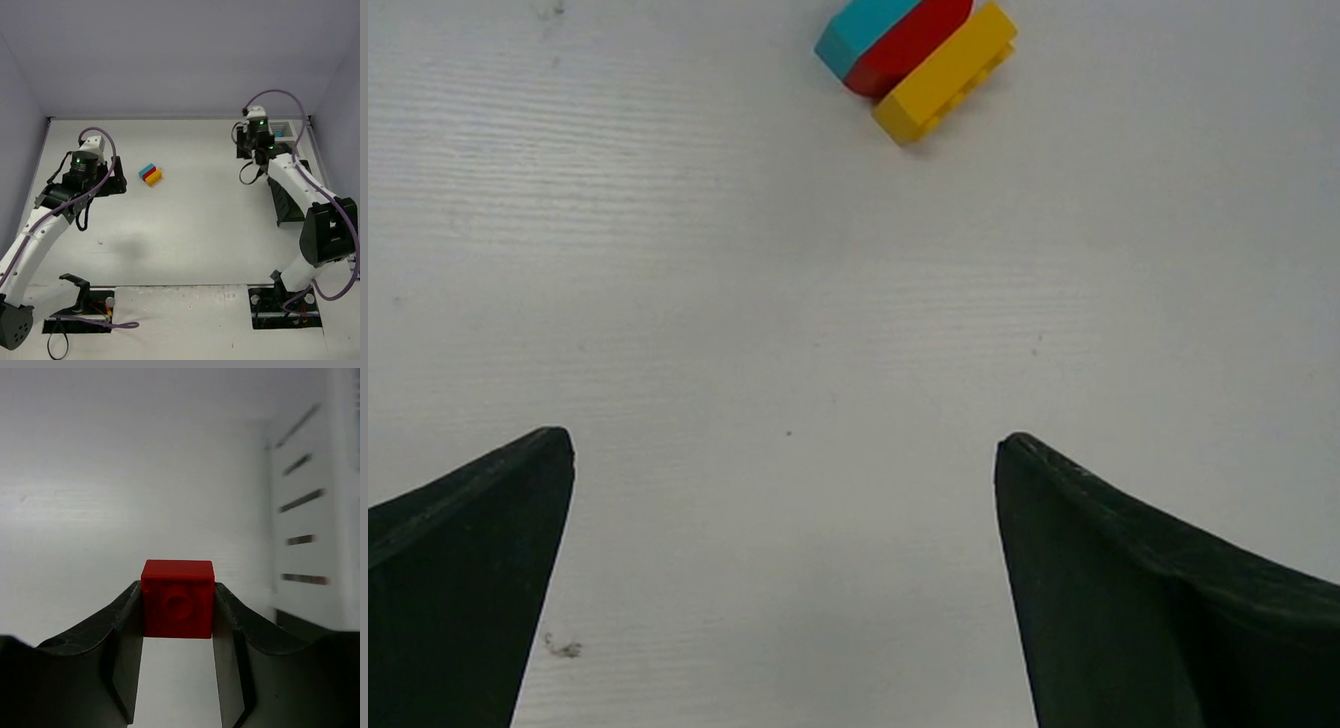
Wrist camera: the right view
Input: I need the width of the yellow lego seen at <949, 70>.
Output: 2.2 cm
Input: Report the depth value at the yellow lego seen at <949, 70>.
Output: 32.5 cm
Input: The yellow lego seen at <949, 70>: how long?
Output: 7.0 cm
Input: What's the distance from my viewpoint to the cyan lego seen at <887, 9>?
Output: 31.9 cm
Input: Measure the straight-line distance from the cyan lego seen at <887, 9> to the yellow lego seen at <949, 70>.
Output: 3.6 cm
